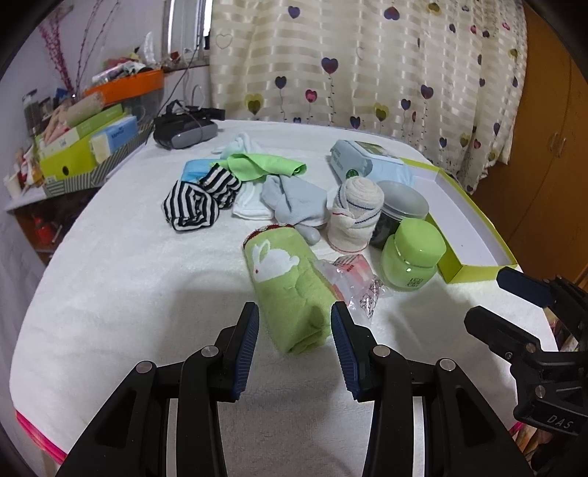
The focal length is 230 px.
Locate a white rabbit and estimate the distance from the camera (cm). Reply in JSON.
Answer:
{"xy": [275, 263], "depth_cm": 18.3}

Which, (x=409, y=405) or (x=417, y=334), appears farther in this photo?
(x=417, y=334)

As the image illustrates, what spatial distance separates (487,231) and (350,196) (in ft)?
0.944

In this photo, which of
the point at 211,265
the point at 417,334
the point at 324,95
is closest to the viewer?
the point at 417,334

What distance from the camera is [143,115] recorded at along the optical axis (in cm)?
54.1

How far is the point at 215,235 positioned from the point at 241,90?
1.927 feet

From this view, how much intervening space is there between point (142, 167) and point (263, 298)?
1.227ft

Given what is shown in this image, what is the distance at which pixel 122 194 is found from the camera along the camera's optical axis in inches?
11.14

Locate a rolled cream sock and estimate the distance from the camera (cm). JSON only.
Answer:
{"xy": [354, 212], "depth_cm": 19.7}

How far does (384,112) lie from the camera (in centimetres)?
69.5

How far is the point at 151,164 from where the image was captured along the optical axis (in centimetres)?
35.3

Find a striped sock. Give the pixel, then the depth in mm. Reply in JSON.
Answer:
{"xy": [191, 205], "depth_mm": 221}

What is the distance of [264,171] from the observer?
0.255m

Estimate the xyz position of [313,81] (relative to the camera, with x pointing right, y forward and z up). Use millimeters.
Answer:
(67, 612, 568)

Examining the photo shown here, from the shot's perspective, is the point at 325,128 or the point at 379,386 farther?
the point at 325,128

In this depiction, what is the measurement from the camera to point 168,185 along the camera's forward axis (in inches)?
11.92

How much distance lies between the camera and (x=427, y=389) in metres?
0.061

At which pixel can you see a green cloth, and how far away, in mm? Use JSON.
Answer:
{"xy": [265, 165], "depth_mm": 246}

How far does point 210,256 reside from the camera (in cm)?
21.8

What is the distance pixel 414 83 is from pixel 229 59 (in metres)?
0.655

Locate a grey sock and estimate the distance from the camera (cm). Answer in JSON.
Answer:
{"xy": [294, 202], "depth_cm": 22.3}

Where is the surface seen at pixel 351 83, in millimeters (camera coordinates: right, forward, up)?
(191, 586, 552)
